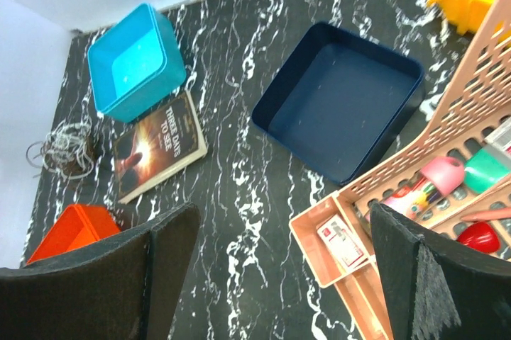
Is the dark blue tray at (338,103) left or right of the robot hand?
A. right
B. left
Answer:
A
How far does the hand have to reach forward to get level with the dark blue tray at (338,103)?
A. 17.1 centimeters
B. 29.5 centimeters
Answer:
B
